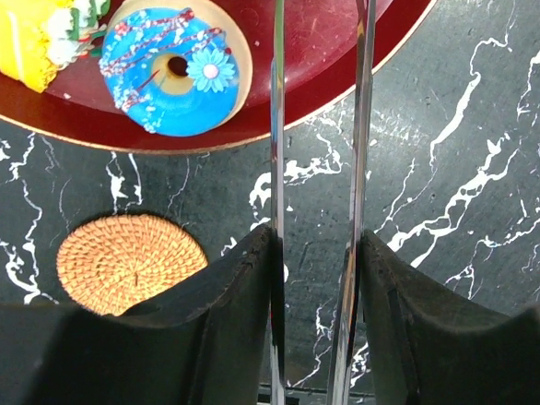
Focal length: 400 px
### Suppose the yellow cake slice at (29, 17) is centered in the frame; which way should the camera turn to center the blue iced donut at (175, 71) instead, left or right?
Right

### Horizontally speaking, is the yellow cake slice at (29, 17) between the blue iced donut at (175, 71) and the right edge of the image?
No

